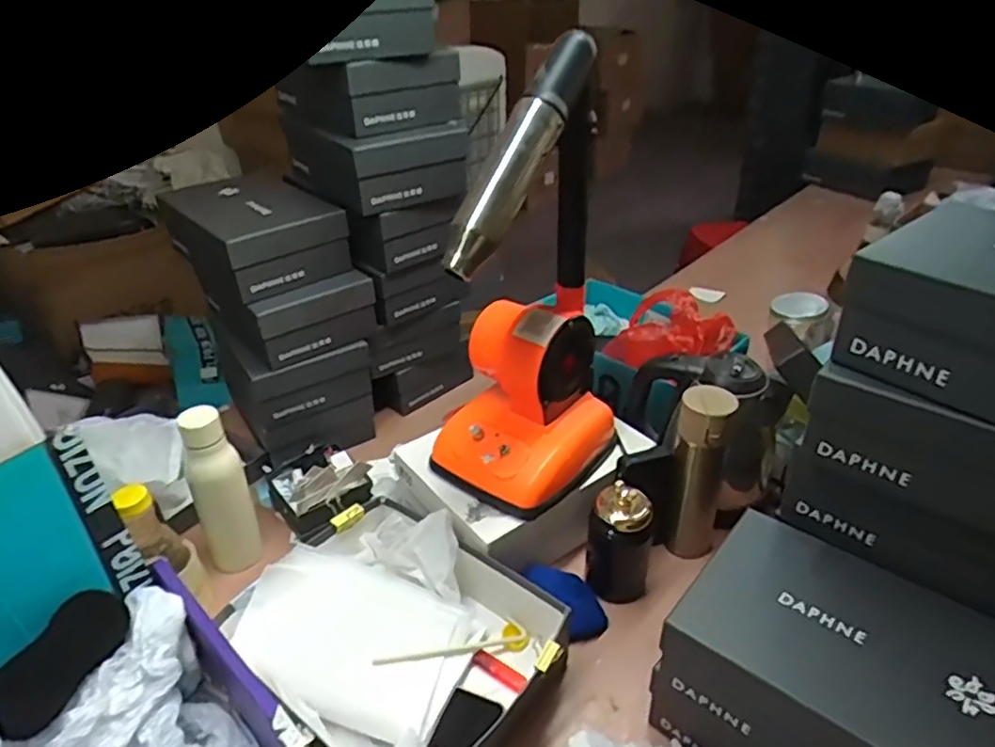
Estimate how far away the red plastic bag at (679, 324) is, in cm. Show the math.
Edges: (602, 351), (736, 329)
Physical size ≈ 21.5 cm
Size in the image = √((736 − 602)² + (351 − 329)²) = 136 px
Focal length ≈ 650 px
Depth = focal length × physical size ÷ size in the image = 650 × 21.5 ÷ 136 = 102.8 cm
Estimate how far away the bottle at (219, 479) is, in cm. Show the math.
Edges: (195, 406), (246, 569)
Physical size ≈ 22.0 cm
Size in the image = √((246 − 195)² + (569 − 406)²) = 171 px
Depth = focal length × physical size ÷ size in the image = 650 × 22.0 ÷ 171 = 83.6 cm
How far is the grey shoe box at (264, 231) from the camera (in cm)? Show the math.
Edges: (165, 227), (349, 227)
Physical size ≈ 28.3 cm
Size in the image = 349 − 165 = 184 px
Depth = focal length × physical size ÷ size in the image = 650 × 28.3 ÷ 184 = 100.0 cm
